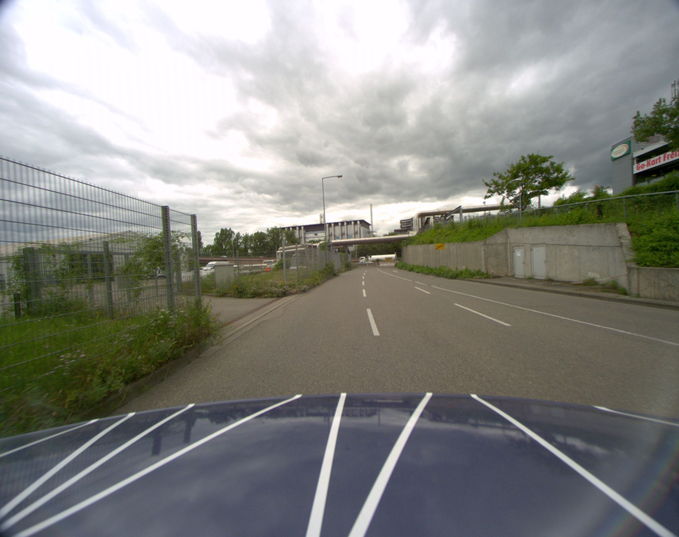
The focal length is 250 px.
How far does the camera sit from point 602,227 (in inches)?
420

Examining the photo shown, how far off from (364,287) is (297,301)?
5056mm

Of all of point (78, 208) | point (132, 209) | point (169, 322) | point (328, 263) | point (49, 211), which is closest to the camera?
point (49, 211)

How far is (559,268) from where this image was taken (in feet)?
42.2

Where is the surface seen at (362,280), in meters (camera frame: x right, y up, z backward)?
(1.84, -0.92, -19.90)

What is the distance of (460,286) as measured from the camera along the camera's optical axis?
14240 mm

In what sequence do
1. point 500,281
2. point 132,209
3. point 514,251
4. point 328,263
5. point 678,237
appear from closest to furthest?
point 132,209 → point 678,237 → point 500,281 → point 514,251 → point 328,263

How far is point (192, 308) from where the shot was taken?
543cm

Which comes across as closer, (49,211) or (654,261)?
(49,211)

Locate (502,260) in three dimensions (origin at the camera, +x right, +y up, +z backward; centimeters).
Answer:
(1105, 52, -1698)

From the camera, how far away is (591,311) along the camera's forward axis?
6.93m

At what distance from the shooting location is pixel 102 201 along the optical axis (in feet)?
11.6

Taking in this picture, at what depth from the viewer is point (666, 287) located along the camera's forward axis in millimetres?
7256

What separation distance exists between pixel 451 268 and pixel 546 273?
26.1 feet

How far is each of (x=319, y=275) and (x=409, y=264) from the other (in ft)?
57.9

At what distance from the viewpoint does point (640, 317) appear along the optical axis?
20.7 feet

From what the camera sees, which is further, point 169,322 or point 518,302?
point 518,302

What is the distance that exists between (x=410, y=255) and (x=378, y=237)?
9493 mm

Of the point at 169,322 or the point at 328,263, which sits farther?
the point at 328,263

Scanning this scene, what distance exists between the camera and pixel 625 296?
323 inches

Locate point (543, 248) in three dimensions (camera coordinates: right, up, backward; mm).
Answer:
(11329, 1114, -13833)

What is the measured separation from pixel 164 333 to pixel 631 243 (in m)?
14.2

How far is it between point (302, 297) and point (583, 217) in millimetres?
14122
